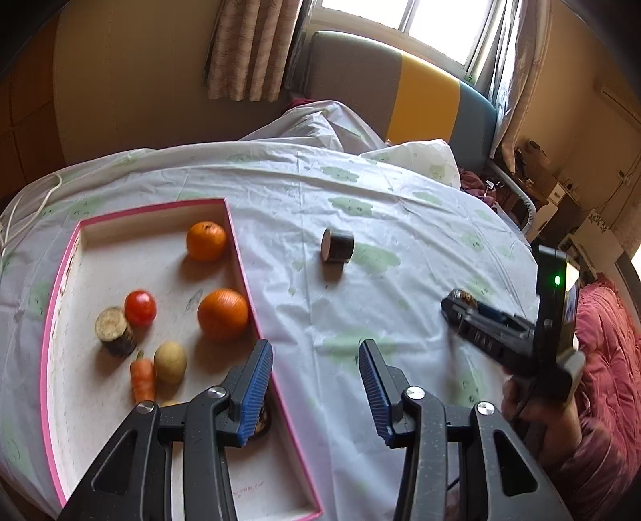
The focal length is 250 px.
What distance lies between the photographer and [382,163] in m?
0.476

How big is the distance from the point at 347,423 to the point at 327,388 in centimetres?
3.2

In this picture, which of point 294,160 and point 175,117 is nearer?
point 294,160

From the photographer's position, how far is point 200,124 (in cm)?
89.8

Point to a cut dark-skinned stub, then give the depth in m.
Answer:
[114, 331], 0.135 m

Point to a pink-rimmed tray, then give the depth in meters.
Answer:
(236, 261), 0.208 meters

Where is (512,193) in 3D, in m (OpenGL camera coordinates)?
(1.234, 0.541, -1.098)

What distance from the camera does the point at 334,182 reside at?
368 millimetres

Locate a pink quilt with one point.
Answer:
[609, 340]

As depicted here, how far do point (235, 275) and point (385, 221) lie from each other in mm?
228

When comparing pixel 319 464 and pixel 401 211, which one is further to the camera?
pixel 401 211

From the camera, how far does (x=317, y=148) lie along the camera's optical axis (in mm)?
428

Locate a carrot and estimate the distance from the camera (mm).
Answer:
(143,378), 129 mm

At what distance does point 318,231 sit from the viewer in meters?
0.293

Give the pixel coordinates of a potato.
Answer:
[171,363]

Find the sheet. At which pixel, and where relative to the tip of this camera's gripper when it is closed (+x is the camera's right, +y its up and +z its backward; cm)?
(314, 307), offset (0.0, 0.9, -9.5)

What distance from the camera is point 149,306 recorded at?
0.531 feet

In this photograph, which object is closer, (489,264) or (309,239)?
(309,239)

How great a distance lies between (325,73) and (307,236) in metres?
0.872

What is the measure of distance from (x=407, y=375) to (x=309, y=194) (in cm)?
26.5

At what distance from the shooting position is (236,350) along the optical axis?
0.180m

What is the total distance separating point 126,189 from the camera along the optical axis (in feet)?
0.853

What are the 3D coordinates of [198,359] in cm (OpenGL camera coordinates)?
(-8.9, -6.1, -16.7)
